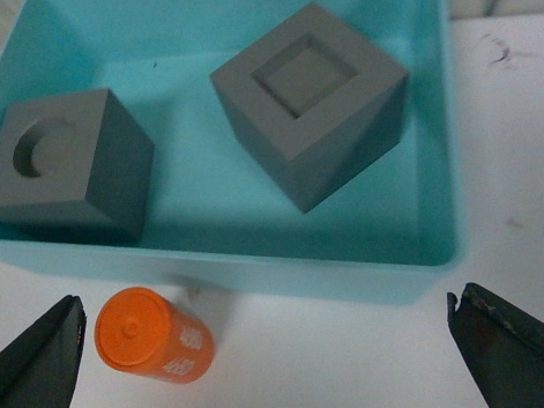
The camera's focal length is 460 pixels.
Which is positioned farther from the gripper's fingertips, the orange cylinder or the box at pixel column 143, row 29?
the box
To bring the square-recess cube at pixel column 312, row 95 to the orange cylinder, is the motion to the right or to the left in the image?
left
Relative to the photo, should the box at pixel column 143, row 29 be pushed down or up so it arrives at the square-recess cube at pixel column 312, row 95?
down
